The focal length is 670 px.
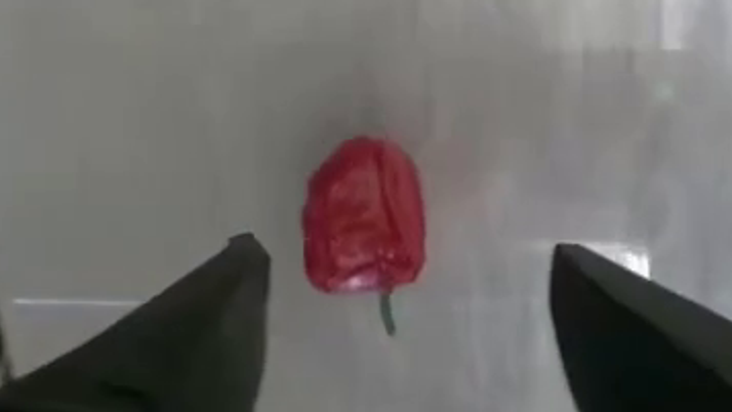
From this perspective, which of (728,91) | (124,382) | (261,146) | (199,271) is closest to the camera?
(124,382)

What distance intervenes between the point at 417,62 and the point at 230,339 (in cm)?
9.0

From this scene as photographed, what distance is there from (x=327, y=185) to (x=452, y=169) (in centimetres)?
3.7

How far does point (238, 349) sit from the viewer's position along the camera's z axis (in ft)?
0.282

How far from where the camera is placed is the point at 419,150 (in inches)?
6.21

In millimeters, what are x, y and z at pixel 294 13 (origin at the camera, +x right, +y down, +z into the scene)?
(-17, -45, 151)

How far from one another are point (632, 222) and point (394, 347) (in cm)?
6.7

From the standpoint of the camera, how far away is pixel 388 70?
152 millimetres

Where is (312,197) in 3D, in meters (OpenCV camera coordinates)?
(-0.011, -0.002, 0.137)

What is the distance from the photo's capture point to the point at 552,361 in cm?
17.0

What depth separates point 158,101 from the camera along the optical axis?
0.536 ft

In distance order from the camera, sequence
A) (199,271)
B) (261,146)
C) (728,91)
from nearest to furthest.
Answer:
(199,271)
(728,91)
(261,146)

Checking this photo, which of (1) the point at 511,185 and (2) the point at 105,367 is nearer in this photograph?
(2) the point at 105,367

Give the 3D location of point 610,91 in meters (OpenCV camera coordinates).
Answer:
(0.054, -0.026, 0.147)

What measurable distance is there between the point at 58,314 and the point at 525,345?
0.128 m

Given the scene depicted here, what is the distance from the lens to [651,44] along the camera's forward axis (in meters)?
0.142

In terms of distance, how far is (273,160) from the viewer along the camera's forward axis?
0.538 ft

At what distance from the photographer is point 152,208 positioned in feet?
0.568

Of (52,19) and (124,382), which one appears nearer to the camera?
(124,382)

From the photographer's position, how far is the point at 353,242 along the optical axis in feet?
0.430

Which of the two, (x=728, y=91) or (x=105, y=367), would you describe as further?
(x=728, y=91)

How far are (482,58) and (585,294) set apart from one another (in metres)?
0.071
